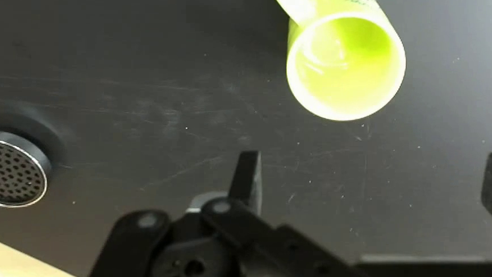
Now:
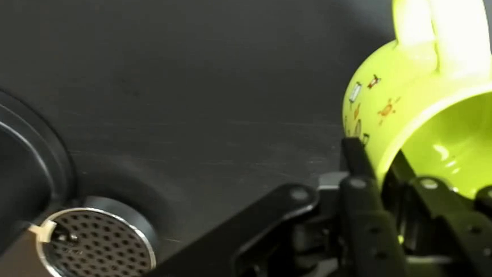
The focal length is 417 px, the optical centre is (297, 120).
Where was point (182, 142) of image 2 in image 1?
[68, 94]
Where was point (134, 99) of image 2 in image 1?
[28, 60]
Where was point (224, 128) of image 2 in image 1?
[100, 86]
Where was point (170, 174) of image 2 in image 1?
[60, 117]
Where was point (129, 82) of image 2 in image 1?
[23, 47]
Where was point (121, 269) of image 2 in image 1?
[21, 186]
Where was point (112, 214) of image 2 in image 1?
[12, 145]
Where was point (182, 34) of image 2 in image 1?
[63, 16]
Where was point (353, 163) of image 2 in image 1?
on the gripper
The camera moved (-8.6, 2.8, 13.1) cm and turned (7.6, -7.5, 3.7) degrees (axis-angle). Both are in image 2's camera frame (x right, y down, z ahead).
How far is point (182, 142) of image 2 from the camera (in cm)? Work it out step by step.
Same point in image 1: (68, 94)
Lens distortion: small
Without the rotation = (68, 94) rotated by (-7.6, 7.5, -3.7) degrees = (135, 162)
Parallax in x = 135 - 182 = -47 px
Pixels from centre = 135 - 297 = -162 px
Depth = (focal length · move right - pixels from centre · move ahead) / parallax = (417 · (-8.6) - (-162) · 13.1) / (-47) = (-3586.2 - (-2122.2)) / (-47) = -1464 / (-47) = 31.1 cm
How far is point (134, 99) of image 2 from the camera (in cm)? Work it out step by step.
Same point in image 1: (28, 60)
Lens distortion: small
Without the rotation = (28, 60) rotated by (-7.6, 7.5, -3.7) degrees = (100, 132)
Parallax in x = 100 - 134 = -34 px
Pixels from centre = 100 - 297 = -197 px
Depth = (focal length · move right - pixels from centre · move ahead) / parallax = (417 · (-8.6) - (-197) · 13.1) / (-34) = (-3586.2 - (-2580.7)) / (-34) = -1005.5 / (-34) = 29.6 cm
